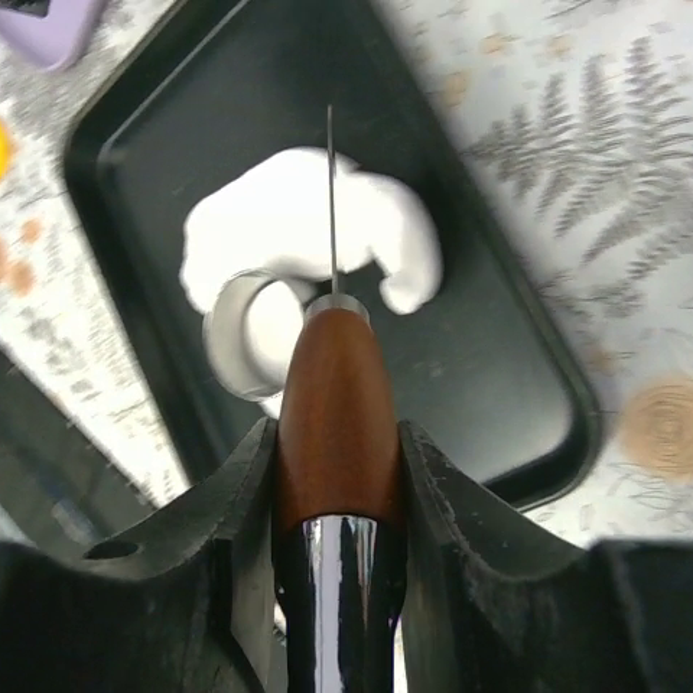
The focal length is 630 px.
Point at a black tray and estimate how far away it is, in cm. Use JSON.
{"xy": [215, 100], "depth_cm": 38.7}
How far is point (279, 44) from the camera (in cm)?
36.2
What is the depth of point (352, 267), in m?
0.342
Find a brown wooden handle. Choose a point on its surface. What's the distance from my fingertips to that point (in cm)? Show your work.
Where the fingertips would meet: at (338, 430), depth ≈ 14.9 cm
Brown wooden handle: at (338, 439), depth ≈ 11.9 cm
Ahead = object depth − fingertip depth = 11.9 − 14.9 = -3.0 cm
Right of the fingertips ≈ 0.0 cm
Down from the fingertips ≈ -0.2 cm
Straight-line distance = √(ahead² + right² + down²) = √((-3.0)² + 0.0² + (-0.2)²) = 3.0 cm
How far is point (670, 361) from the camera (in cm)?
27.5
